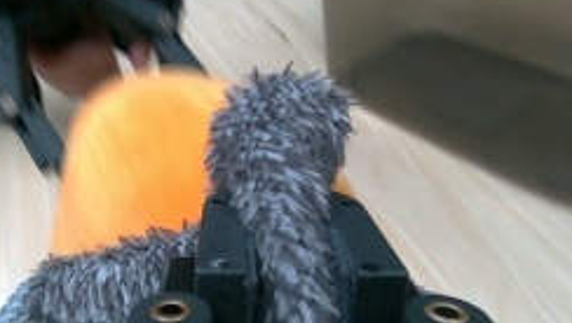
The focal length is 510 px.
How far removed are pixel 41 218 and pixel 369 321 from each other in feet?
0.85

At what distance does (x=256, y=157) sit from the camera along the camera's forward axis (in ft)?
0.28

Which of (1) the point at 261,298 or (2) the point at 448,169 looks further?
(2) the point at 448,169

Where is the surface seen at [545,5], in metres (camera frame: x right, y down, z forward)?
(0.109, -0.066, 0.235)

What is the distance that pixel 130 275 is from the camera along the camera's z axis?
0.08m

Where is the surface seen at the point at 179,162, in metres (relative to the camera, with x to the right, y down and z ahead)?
(-0.030, 0.000, 0.139)

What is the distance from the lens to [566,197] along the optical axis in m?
0.28

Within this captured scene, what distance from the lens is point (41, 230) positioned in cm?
27.5

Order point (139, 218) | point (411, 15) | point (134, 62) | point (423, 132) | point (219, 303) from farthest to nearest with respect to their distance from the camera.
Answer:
point (423, 132), point (411, 15), point (134, 62), point (139, 218), point (219, 303)

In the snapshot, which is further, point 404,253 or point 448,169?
point 448,169

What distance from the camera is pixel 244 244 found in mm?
79

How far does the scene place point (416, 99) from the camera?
32.1 cm

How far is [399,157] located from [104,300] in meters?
0.26

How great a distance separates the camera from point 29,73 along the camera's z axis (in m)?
0.21

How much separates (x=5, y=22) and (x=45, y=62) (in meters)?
0.04

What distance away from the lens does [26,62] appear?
8.43 inches

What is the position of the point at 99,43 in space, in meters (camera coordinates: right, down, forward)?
(-0.096, -0.061, 0.256)

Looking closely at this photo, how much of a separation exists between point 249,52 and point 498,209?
0.760 ft

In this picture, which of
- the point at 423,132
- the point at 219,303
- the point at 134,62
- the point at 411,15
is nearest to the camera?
the point at 219,303

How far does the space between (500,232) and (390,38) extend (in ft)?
0.41

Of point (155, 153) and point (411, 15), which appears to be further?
point (411, 15)

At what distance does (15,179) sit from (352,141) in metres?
0.22

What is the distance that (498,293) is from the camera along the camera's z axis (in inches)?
9.53
